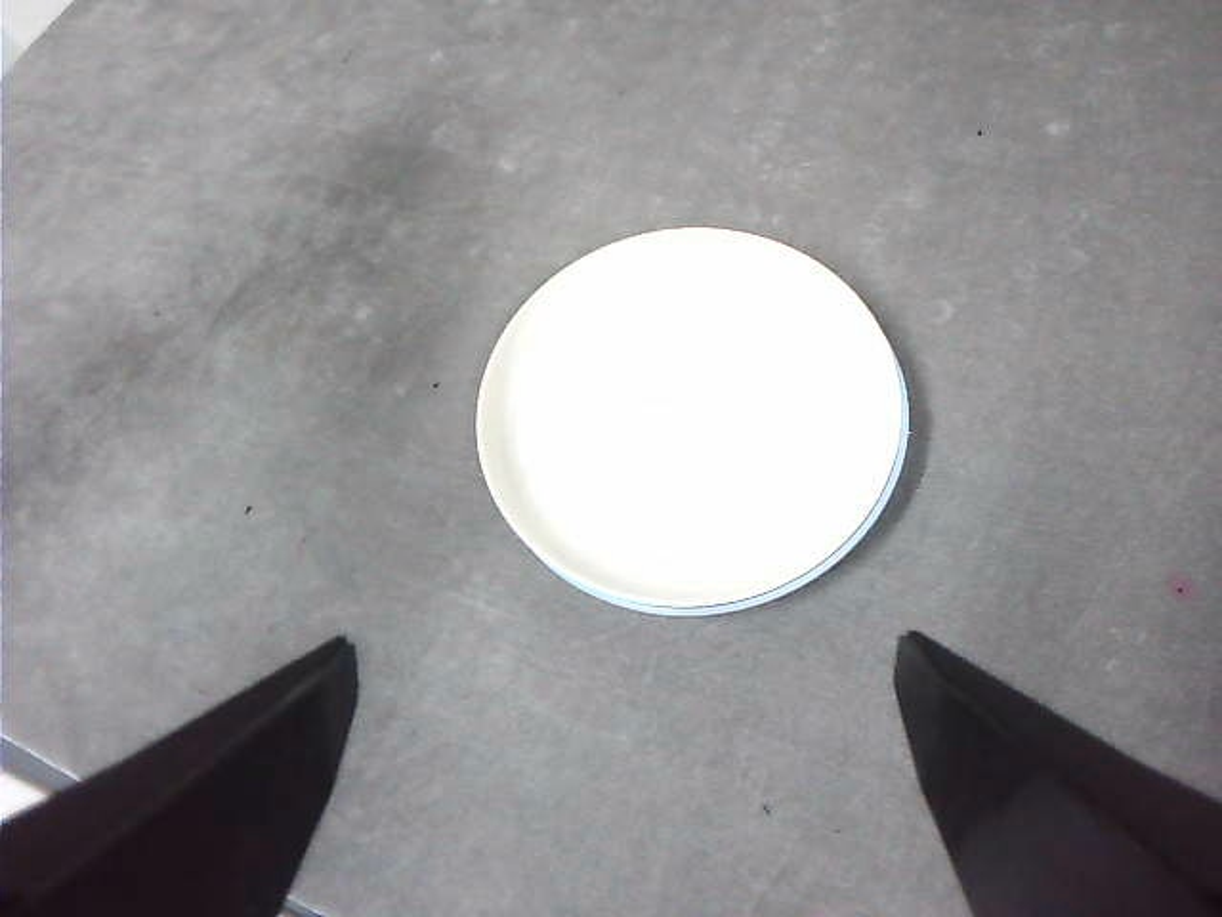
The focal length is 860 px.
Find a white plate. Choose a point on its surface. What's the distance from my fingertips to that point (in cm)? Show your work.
Where the fingertips would meet: pixel (633, 662), depth: about 12.3 cm
White plate: pixel (688, 411), depth: about 44.0 cm
Ahead = object depth - fingertip depth = 44.0 - 12.3 = 31.7 cm
Right of the fingertips: about 3.1 cm
Down from the fingertips: about -5.2 cm
Distance = sqrt(ahead^2 + right^2 + down^2) = sqrt(31.7^2 + 3.1^2 + (-5.2)^2) = 32.3 cm
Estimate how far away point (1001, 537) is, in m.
0.382
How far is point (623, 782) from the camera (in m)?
0.366
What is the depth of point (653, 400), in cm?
44.7
